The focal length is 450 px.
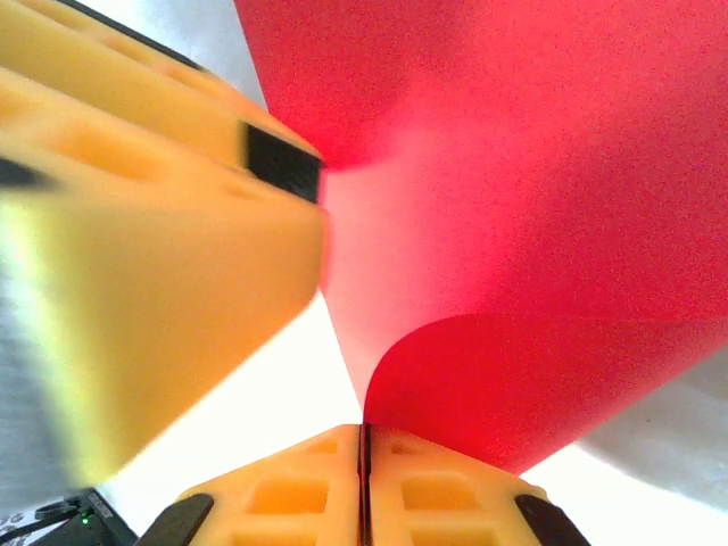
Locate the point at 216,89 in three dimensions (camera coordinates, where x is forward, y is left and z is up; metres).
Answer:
(0.085, 0.028, 0.036)

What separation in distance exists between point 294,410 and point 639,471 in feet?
0.35

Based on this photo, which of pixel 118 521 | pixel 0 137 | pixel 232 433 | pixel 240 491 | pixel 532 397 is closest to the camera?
pixel 0 137

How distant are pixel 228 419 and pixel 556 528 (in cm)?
16.4

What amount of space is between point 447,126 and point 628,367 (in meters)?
0.06

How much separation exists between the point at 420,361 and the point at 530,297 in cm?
3.1

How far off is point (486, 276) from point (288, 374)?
0.09 metres

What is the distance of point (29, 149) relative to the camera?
0.125 ft

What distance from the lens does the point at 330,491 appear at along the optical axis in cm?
6.5

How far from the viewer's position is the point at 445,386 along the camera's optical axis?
0.10 meters

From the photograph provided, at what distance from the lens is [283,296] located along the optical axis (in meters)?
0.06

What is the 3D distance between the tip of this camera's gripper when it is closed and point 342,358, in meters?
0.04

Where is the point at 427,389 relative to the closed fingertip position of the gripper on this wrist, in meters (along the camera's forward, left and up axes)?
(0.011, -0.014, 0.009)

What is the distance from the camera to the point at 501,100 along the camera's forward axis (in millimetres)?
80

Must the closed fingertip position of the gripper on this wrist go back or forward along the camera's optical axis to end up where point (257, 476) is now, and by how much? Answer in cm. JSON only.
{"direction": "back", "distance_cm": 2.4}

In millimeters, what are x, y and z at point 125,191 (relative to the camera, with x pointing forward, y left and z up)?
(40, 21, 8)

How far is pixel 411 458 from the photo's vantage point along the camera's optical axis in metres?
0.07

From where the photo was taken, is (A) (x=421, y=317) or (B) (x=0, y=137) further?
(A) (x=421, y=317)

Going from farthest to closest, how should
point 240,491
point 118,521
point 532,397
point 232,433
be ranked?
point 118,521
point 232,433
point 532,397
point 240,491

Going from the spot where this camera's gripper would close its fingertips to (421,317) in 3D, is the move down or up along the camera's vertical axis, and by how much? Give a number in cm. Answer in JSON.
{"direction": "up", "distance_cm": 2.6}

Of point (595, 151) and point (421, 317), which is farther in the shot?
point (421, 317)

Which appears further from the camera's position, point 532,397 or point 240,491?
point 532,397

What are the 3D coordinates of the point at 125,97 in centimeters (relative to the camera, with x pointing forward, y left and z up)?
(7.1, 3.8, 2.9)

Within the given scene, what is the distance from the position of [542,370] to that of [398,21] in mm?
75

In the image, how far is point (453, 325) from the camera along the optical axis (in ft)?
0.33

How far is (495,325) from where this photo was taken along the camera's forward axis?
9.5cm

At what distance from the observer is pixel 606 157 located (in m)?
0.07
